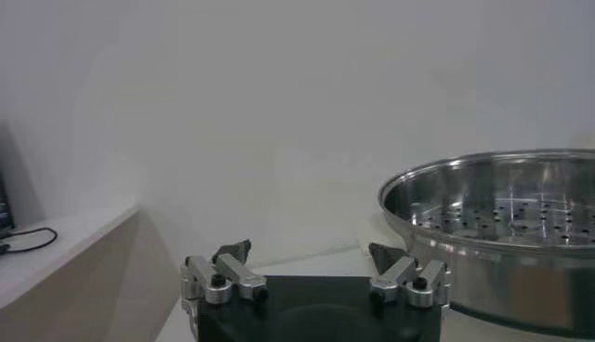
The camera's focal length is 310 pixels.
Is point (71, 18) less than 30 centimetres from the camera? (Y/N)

N

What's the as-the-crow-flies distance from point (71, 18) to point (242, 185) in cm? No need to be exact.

47 centimetres

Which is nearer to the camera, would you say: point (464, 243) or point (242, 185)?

Point (464, 243)

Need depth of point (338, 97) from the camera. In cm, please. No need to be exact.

63 centimetres

